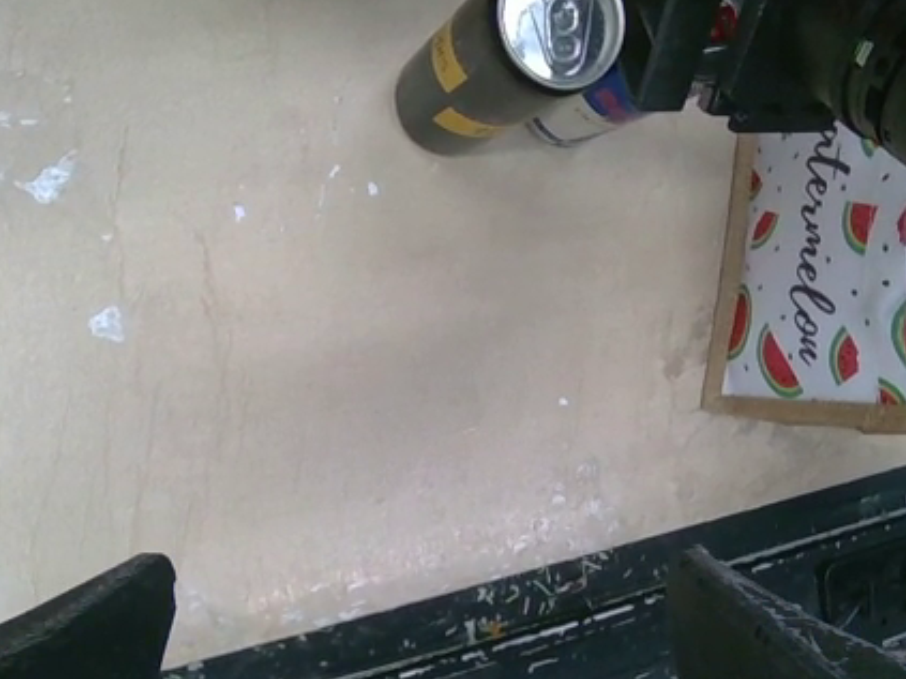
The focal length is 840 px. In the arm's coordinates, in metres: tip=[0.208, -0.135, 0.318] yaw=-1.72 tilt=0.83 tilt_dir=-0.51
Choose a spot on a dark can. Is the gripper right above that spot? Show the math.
Dark can: pixel (536, 35)
Spot straight below the gripper: (230, 438)
Gap right in the picture ~ 0.098 m
Gap up in the picture ~ 0.162 m
Picture right, in the arm's axes = (cos(yaw), sin(yaw)) = (cos(-1.72), sin(-1.72)) = (-0.149, -0.989)
Picture up, in the arm's axes = (-sin(yaw), cos(yaw)) = (0.989, -0.149)
Move = gap right * picture right + gap up * picture up = 0.098 * (-0.149, -0.989) + 0.162 * (0.989, -0.149) = (0.146, -0.121) m
Target = tip + move = (0.208, -0.135) + (0.146, -0.121) = (0.354, -0.256) m
Length of the move = sqrt(0.146**2 + (-0.121)**2) = 0.190 m
Lined up (within 0.02 m)? 0.190 >= 0.02, so no
